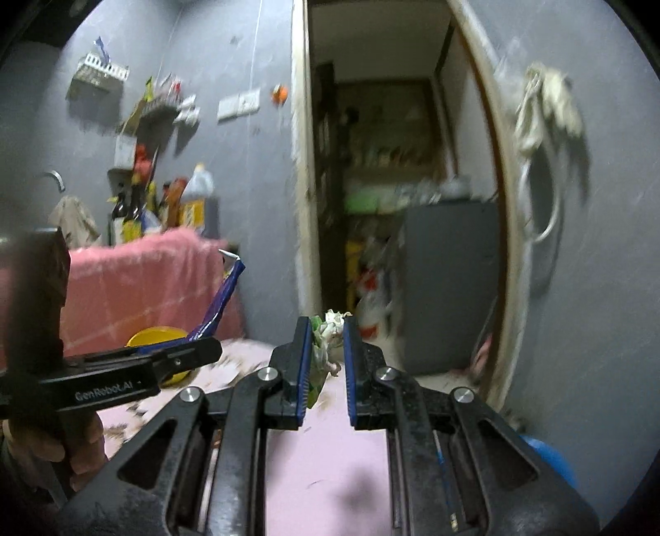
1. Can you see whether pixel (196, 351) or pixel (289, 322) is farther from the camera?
Pixel (289, 322)
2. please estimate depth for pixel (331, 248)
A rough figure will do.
160 cm
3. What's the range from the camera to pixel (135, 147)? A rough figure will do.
76 cm
